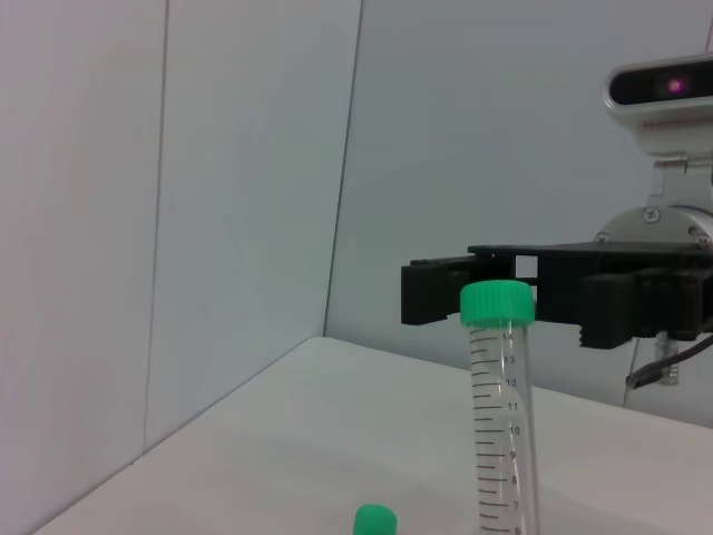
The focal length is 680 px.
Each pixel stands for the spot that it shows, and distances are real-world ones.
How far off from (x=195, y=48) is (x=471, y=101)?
402mm

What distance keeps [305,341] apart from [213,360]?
244 mm

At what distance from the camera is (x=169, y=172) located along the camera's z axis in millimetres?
527

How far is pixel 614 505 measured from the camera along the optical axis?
1.942 ft

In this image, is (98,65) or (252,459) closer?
(98,65)

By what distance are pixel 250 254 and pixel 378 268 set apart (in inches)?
10.30

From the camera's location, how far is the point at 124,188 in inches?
18.89

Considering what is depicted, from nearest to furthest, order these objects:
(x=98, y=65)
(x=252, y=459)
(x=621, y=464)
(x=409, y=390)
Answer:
(x=98, y=65), (x=252, y=459), (x=621, y=464), (x=409, y=390)

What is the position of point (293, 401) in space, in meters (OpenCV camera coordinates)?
(-0.058, 0.136, 0.706)

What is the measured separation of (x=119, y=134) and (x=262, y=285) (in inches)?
11.38

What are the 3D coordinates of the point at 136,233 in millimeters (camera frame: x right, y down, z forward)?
(-156, -27, 502)

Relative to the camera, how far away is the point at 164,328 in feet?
1.842

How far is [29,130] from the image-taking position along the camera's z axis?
0.391 metres

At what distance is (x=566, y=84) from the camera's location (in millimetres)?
787

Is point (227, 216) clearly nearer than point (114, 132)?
No

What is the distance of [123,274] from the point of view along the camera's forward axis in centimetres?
49.8

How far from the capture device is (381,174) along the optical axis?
881 millimetres
